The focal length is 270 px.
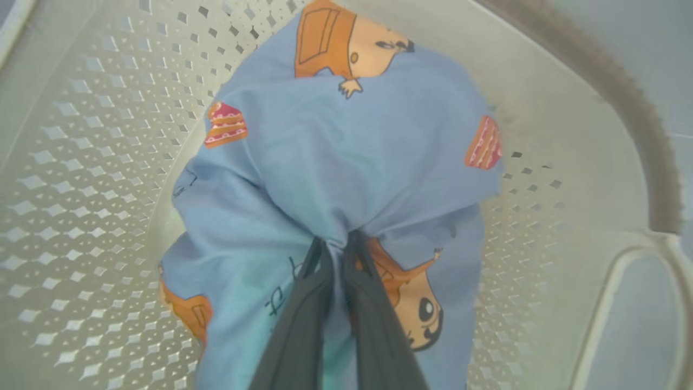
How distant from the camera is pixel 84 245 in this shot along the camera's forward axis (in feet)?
0.474

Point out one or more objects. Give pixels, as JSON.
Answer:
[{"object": "clothes", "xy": [352, 151]}]

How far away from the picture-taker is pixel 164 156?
0.602 ft

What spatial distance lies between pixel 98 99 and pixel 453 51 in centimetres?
18.3

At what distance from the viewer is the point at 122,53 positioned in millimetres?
131

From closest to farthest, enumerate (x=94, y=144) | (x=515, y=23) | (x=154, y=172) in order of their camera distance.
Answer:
(x=515, y=23), (x=94, y=144), (x=154, y=172)

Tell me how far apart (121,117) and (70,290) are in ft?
0.322

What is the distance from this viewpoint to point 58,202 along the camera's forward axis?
12.8 centimetres

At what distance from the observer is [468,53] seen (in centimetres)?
12.5

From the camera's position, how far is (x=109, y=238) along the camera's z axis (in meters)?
0.160

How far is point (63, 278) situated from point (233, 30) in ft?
0.544

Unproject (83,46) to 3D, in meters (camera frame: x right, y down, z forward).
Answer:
(-0.121, -0.066, 0.114)

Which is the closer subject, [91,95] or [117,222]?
[91,95]

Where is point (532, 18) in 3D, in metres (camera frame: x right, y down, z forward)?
(0.074, -0.068, 0.101)

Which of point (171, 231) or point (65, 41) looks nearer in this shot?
point (65, 41)

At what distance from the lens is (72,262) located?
0.138 metres

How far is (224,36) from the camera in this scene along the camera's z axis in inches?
6.17

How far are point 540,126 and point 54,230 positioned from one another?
25.8 cm
